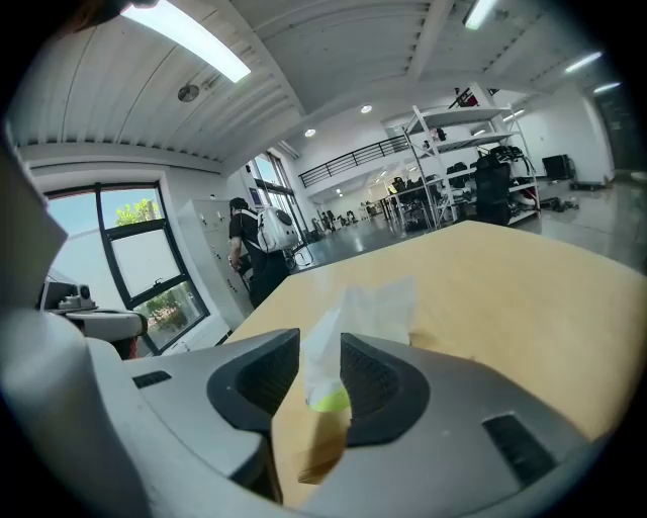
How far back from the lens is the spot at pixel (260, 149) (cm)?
About 212.0 cm from the camera.
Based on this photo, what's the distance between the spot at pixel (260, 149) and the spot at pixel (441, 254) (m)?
It comes to 2.843 m.
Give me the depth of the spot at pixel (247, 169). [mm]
Close to 3117 mm.
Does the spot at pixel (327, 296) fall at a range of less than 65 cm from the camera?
Yes.
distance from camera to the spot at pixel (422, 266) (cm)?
I'd say 40.5 cm.
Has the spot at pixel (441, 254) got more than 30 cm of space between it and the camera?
Yes.
